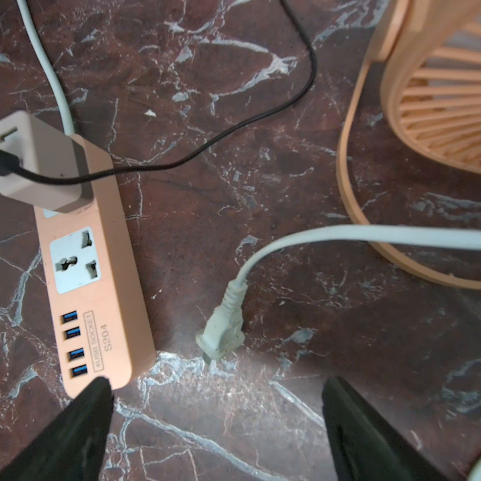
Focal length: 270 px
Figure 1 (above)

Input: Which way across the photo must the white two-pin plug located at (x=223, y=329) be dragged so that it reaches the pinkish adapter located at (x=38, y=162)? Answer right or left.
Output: Left
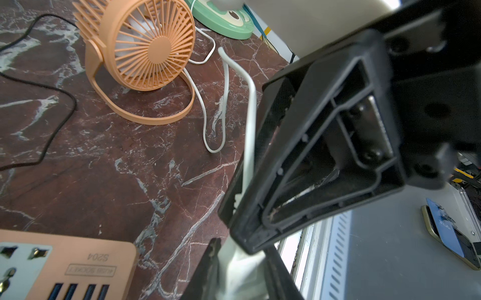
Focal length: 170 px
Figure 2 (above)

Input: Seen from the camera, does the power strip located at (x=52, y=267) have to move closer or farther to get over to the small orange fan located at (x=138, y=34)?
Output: Farther
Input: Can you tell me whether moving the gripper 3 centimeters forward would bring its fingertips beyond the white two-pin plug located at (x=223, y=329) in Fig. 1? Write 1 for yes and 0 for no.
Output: 0
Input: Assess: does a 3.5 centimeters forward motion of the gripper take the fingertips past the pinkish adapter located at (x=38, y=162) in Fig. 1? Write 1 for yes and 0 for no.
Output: 0
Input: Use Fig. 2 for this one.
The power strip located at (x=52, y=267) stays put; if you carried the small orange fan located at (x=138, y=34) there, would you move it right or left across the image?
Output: Left
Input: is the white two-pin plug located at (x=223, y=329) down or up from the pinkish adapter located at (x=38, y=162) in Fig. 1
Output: Down
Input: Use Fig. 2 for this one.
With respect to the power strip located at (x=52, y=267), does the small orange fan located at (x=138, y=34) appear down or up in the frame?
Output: Up
